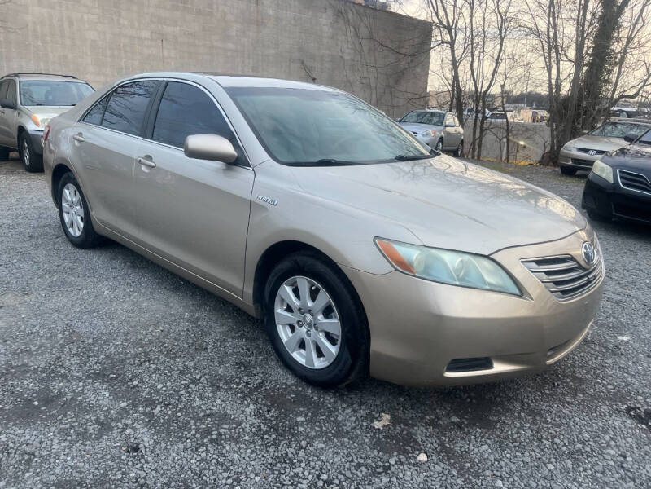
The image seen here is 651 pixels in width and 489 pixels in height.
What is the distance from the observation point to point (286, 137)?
10.6ft

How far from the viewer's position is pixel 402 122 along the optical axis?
15.9 m

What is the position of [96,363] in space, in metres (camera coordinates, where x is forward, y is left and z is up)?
(2.98, 1.31, -0.68)

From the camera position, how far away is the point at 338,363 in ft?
8.55

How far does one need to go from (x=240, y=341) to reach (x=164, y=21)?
14813 millimetres

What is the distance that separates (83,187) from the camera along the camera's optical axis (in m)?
4.49

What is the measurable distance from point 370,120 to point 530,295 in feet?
6.82

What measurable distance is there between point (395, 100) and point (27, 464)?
2260cm

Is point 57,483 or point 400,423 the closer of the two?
point 57,483

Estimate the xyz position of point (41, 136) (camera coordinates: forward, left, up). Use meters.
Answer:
(8.91, 4.85, 1.84)

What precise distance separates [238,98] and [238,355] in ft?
5.35

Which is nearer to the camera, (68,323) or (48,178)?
(68,323)

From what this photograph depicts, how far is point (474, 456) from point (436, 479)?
0.83ft

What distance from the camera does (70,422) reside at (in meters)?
2.46

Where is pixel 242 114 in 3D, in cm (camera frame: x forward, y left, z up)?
(323, 51, 80)

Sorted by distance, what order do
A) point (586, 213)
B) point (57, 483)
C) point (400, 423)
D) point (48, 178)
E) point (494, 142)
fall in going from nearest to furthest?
point (57, 483), point (400, 423), point (48, 178), point (586, 213), point (494, 142)

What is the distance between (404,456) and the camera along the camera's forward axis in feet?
7.71

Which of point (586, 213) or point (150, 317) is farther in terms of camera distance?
point (586, 213)

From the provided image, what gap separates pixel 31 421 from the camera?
2.45 meters

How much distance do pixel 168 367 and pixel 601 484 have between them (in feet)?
7.29

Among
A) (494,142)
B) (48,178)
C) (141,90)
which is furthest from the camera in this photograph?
(494,142)

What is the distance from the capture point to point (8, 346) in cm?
313

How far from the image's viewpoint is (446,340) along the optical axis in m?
2.26
